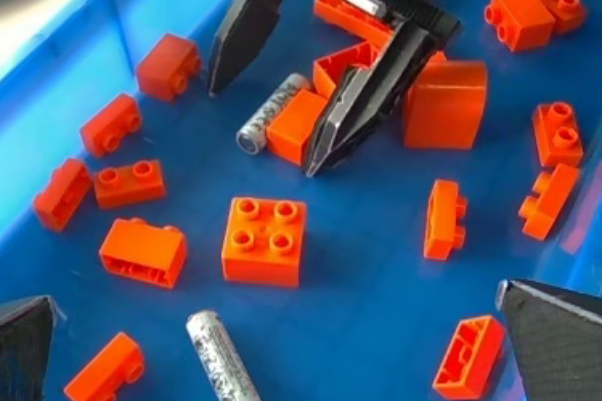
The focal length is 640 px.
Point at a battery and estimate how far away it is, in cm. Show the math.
Position in the image: (272, 114)
Opposite edges: (242, 149), (304, 77)
Apparent size = √((304 − 242)² + (149 − 77)²) = 95 px
Real size ≈ 4.5 cm
Depth = focal length × real size ÷ apparent size = 640 × 4.5 ÷ 95 = 30.3 cm
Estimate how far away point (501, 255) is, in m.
0.246
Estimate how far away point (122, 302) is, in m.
0.253
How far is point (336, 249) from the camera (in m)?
0.257
